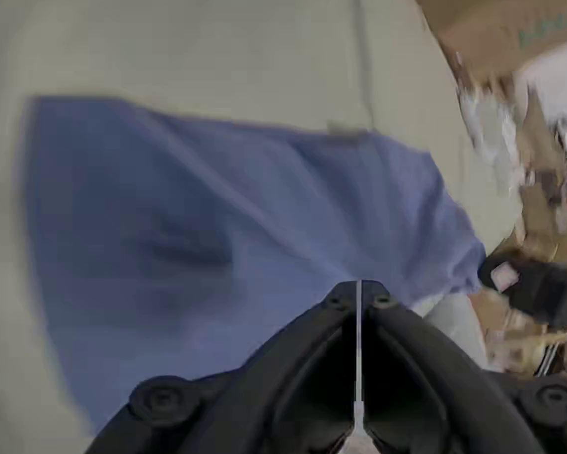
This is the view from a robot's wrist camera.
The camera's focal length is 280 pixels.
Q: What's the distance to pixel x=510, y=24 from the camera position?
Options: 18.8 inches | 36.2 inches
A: 18.8 inches
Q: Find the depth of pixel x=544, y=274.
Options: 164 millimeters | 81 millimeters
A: 164 millimeters
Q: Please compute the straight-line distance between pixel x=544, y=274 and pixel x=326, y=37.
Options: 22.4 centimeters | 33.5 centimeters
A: 33.5 centimeters
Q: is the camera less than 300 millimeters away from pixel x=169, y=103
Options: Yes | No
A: Yes
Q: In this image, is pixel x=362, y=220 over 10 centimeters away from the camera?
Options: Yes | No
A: Yes
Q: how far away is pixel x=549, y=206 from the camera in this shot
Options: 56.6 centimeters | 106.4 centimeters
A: 106.4 centimeters
